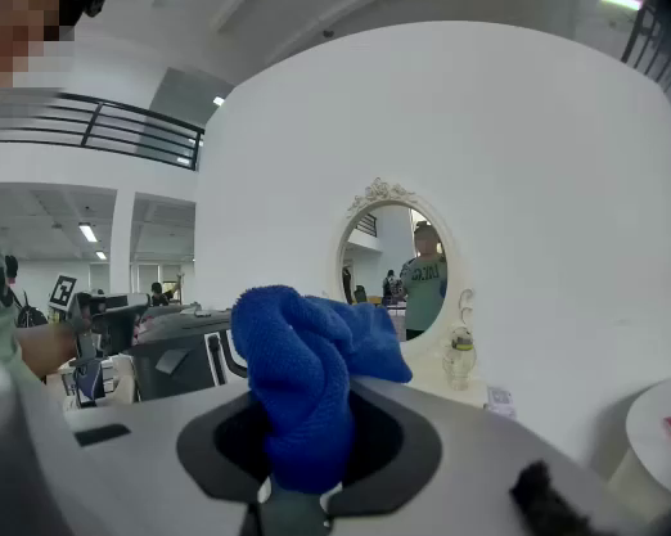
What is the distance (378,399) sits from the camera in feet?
0.238

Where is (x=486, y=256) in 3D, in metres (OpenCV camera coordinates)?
(0.505, -0.043, 0.577)

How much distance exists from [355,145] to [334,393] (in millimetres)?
1033

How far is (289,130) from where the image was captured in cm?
113.9

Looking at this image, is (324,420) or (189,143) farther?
(189,143)

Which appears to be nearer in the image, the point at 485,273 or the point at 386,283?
the point at 485,273

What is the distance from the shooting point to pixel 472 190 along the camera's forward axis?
610 millimetres

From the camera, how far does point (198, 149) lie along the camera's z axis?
2.313 meters

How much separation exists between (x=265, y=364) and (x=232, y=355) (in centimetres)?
95.7

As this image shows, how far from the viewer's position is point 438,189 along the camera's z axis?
26.41 inches

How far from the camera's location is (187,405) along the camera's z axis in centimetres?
5.2

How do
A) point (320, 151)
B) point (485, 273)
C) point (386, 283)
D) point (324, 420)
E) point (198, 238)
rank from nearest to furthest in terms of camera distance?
point (324, 420)
point (485, 273)
point (386, 283)
point (320, 151)
point (198, 238)

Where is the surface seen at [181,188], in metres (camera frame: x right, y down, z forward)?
(-1.978, -1.088, 2.003)

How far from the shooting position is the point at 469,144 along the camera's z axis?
0.611 m

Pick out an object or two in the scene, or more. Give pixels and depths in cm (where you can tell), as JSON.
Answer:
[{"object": "blue cloth", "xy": [304, 373], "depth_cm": 6.6}, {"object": "mirror", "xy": [402, 271]}]

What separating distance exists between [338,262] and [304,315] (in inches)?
32.02

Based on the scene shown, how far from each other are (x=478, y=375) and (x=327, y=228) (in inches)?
34.38

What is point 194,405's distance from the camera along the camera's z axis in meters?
0.053
